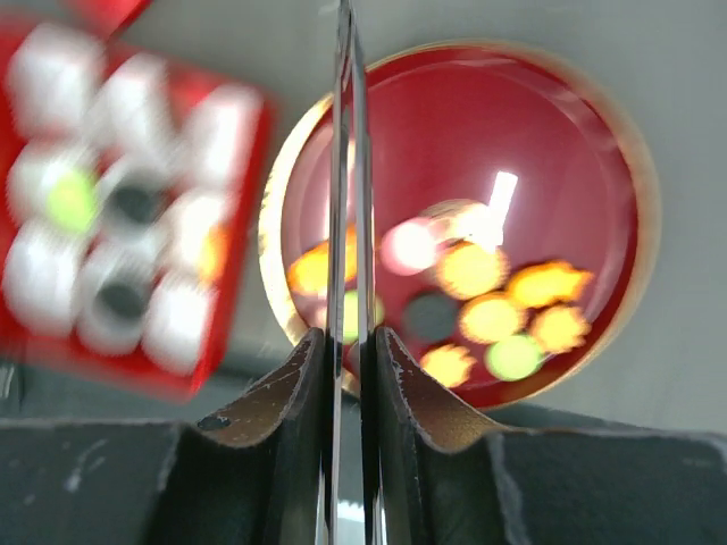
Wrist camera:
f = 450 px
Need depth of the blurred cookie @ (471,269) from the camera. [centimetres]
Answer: Maybe 36.9 cm.
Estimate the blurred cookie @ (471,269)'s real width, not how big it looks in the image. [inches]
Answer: About 2.3 in, judging by the image.
